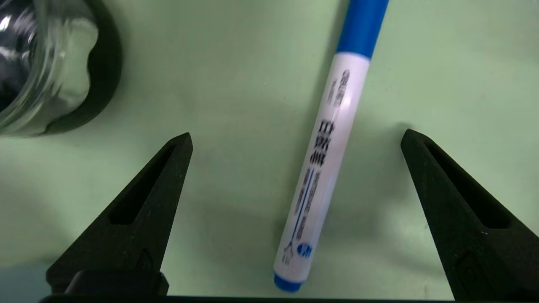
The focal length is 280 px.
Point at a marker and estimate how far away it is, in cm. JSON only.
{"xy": [365, 13], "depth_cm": 11.4}
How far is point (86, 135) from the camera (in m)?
0.150
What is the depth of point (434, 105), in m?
0.130
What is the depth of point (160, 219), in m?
0.091
